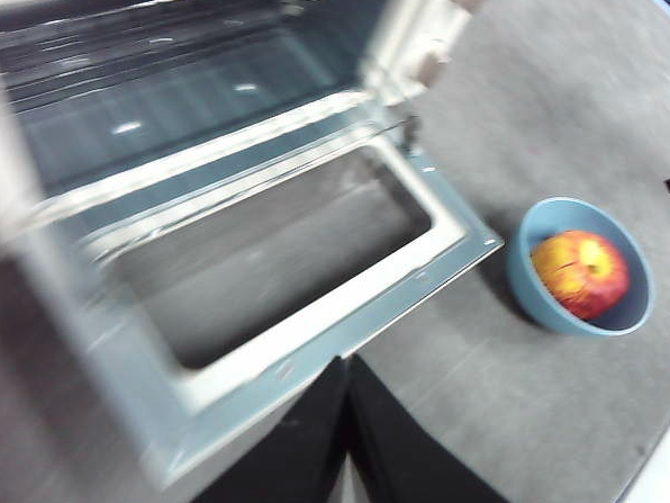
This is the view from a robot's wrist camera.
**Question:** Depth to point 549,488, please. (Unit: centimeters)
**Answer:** Approximately 36.8 cm.

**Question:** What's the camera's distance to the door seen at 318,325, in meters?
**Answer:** The depth is 0.331 m.

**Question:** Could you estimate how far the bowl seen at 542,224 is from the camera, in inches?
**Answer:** I'd estimate 17.4 in.

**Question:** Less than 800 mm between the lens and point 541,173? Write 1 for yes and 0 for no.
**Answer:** 1

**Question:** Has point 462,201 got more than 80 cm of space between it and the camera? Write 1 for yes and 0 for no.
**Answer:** 0

